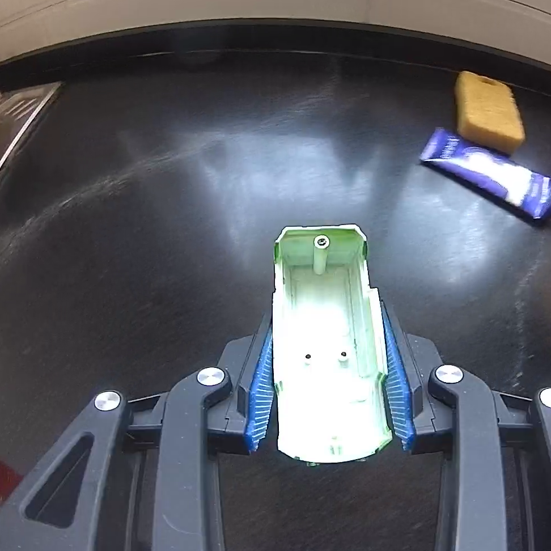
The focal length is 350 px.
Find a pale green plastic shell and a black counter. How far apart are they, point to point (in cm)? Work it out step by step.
Pale green plastic shell: at (324, 343), depth ~ 10.7 cm
Black counter: at (153, 225), depth ~ 26.1 cm
Difference across the image ~ 14.5 cm
Depth difference = 26.1 - 10.7 = 15.4 cm
Distance = sqrt(difference across the image**2 + depth difference**2) = sqrt(14.5**2 + 15.4**2) = 21.2 cm
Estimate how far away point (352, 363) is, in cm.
10.3
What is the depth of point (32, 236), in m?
0.249
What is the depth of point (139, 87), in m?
0.361
